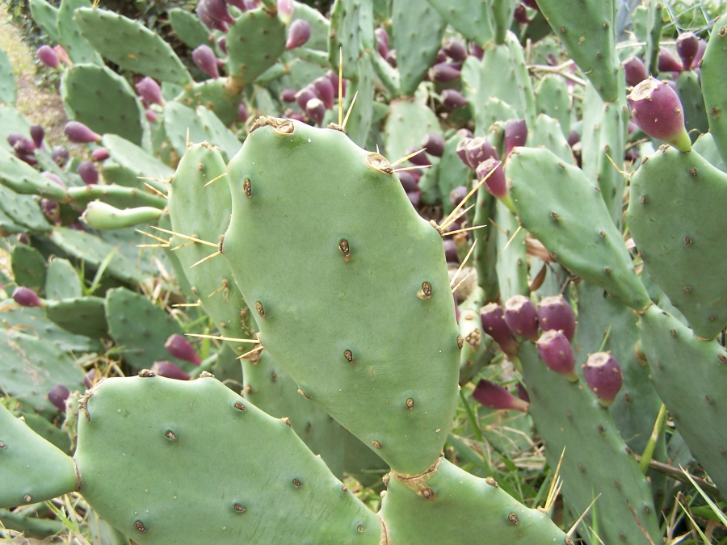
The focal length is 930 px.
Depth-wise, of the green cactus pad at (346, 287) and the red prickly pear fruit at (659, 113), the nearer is the green cactus pad.
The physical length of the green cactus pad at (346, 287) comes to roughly 215 millimeters.
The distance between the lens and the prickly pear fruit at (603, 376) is 662 millimeters.
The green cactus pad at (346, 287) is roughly 113 millimeters across.
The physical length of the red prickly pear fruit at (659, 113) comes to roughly 54 millimeters.
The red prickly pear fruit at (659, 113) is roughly 32 millimeters across.
